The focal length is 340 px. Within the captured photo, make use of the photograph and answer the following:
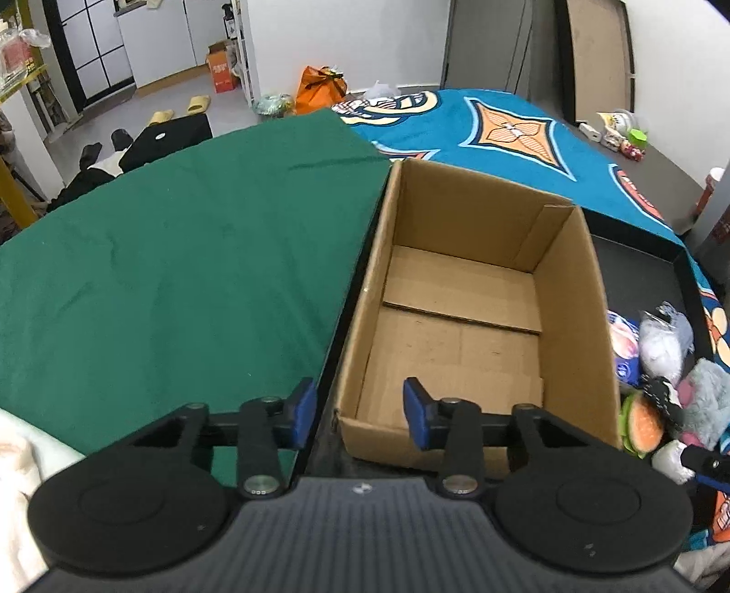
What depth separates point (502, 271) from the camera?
0.296m

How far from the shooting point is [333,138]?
0.449 m

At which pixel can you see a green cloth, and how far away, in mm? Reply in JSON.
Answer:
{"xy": [183, 255], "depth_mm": 338}

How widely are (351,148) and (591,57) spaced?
71.0 cm

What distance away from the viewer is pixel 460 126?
1.548ft

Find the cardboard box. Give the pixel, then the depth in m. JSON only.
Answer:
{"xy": [461, 314], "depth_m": 0.272}

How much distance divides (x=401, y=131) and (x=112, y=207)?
0.452 metres

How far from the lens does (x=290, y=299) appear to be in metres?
0.304

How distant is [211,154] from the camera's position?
1.441 feet

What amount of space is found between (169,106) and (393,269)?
2.116 meters

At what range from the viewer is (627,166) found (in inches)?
20.20

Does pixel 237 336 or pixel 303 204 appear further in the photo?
pixel 303 204

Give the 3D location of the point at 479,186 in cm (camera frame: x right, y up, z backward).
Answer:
(9.3, 9.2, -24.2)

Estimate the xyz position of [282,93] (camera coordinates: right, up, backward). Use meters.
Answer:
(-0.319, 0.856, -1.167)

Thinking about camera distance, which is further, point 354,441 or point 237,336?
point 237,336

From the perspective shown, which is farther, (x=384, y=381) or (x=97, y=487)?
(x=384, y=381)

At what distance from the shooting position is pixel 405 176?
0.825ft

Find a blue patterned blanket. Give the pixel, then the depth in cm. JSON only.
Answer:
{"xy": [502, 132], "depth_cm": 46.8}

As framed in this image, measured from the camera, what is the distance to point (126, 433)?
0.757 ft

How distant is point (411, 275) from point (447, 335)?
0.063 meters
